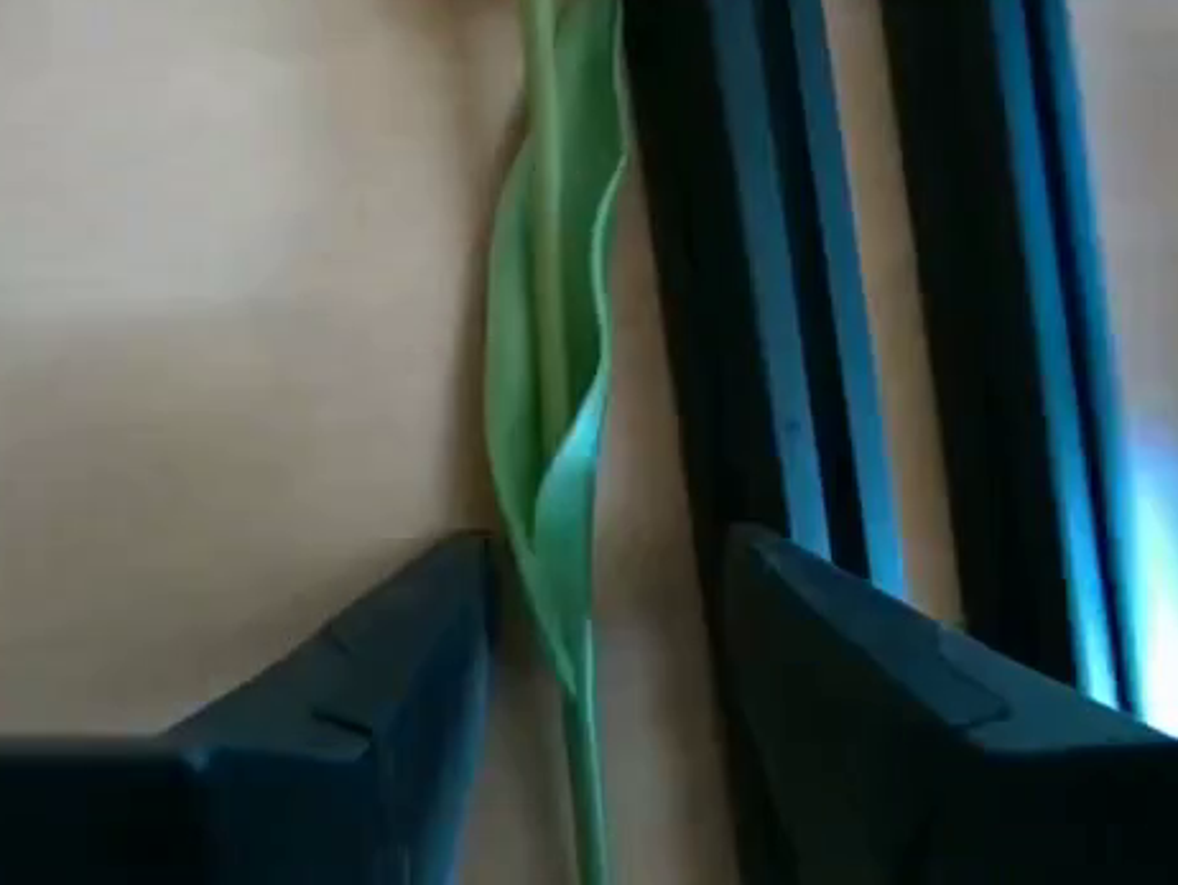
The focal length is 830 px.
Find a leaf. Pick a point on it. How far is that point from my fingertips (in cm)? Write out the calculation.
Where the fingertips would meet: pixel (613, 566), depth ≈ 10.9 cm
Leaf: pixel (516, 350), depth ≈ 9.8 cm
Ahead = object depth - fingertip depth = 9.8 - 10.9 = -1.1 cm
Right of the fingertips ≈ -1.3 cm
Down from the fingertips ≈ -2.7 cm
Distance = √(ahead² + right² + down²) = √((-1.1)² + (-1.3)² + (-2.7)²) = 3.2 cm
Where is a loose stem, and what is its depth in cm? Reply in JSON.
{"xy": [552, 299], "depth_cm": 9.9}
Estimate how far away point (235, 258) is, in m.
0.091
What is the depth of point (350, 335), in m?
0.096
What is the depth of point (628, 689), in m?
0.110
